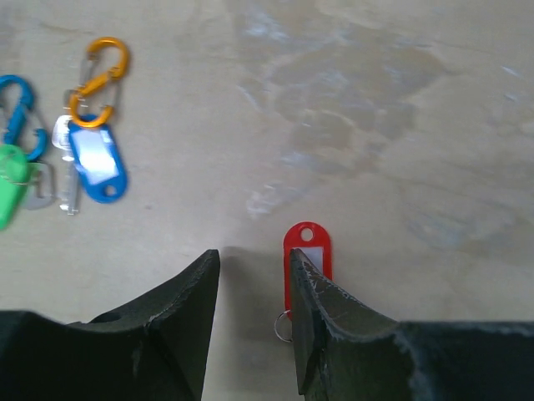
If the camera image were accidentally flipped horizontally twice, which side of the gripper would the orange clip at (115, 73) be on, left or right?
left
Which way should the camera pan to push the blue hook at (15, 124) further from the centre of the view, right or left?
right
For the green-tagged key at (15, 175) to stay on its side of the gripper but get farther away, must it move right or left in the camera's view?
left
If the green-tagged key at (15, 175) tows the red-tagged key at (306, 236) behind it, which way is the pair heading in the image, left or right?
left
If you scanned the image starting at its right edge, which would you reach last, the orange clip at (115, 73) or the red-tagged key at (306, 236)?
the orange clip
